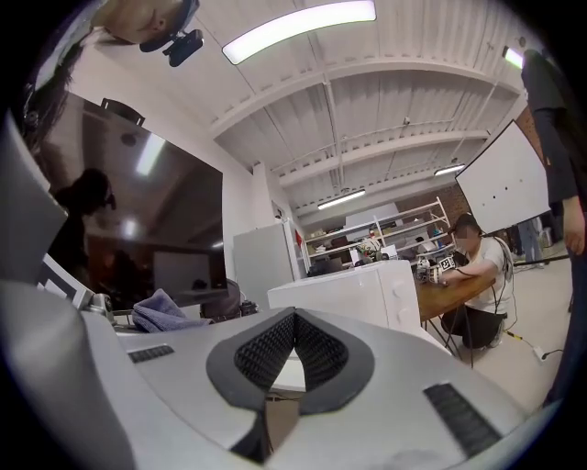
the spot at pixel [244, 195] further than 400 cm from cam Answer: no
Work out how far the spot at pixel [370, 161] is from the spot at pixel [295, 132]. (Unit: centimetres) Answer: 179.2 cm
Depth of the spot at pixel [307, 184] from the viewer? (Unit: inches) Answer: 119.9 in
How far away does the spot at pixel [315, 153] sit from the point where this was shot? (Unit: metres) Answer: 2.207 m
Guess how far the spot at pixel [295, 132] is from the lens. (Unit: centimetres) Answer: 172.6 cm
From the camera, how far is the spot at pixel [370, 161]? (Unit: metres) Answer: 2.536 m
